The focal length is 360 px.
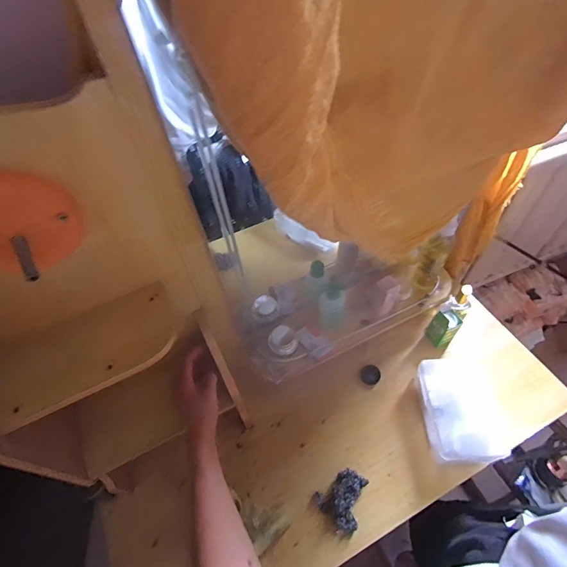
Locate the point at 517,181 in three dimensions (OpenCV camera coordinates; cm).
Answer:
(42.1, -18.3, 65.6)

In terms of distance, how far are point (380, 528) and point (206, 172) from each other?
60.3 cm

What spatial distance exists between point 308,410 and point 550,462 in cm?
68.8

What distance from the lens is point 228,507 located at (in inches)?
16.41

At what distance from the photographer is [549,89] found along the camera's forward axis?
1.313 ft

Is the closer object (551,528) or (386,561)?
(551,528)

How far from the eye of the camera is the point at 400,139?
1.177ft

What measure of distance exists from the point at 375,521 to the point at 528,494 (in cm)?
57.8

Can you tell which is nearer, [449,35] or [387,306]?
[449,35]

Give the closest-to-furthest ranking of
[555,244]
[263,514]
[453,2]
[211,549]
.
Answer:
[453,2], [211,549], [263,514], [555,244]

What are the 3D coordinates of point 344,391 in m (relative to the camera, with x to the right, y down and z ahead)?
(0.122, 0.216, 0.726)

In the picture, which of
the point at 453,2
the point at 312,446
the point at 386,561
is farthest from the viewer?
the point at 386,561

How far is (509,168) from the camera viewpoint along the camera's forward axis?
2.108 ft

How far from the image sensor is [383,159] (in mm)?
361

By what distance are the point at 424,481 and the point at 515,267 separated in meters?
0.756

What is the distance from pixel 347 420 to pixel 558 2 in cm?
64.9

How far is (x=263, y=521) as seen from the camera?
0.602 meters

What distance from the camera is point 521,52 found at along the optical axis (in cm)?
36.0

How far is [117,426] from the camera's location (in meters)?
0.613

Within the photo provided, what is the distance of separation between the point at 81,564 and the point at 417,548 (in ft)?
3.205

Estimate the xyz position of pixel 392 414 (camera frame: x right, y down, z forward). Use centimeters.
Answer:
(20.9, 25.1, 69.5)

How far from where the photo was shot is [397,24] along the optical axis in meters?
0.309

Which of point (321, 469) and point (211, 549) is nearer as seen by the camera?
point (211, 549)
